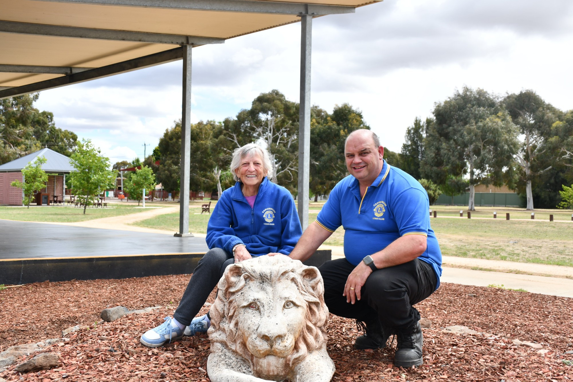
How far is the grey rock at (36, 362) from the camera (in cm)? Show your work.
Edges: (14, 368), (58, 362)
Real span ≈ 25.2 cm
Span in the image = √((58 - 14)² + (368 - 362)²) = 44 px
Focal length ≈ 490 px
Depth = focal length · real span / span in the image = 490 · 25.2 / 44 = 280.6 cm
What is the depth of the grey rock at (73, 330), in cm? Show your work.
Edges: (61, 334), (89, 325)
Real span ≈ 21.8 cm
Span in the image = √((89 - 61)² + (334 - 325)²) = 29 px
Depth = focal length · real span / span in the image = 490 · 21.8 / 29 = 368.3 cm
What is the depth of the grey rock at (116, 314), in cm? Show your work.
Edges: (100, 316), (129, 310)
Real span ≈ 23.3 cm
Span in the image = √((129 - 100)² + (316 - 310)²) = 30 px
Depth = focal length · real span / span in the image = 490 · 23.3 / 30 = 380.6 cm
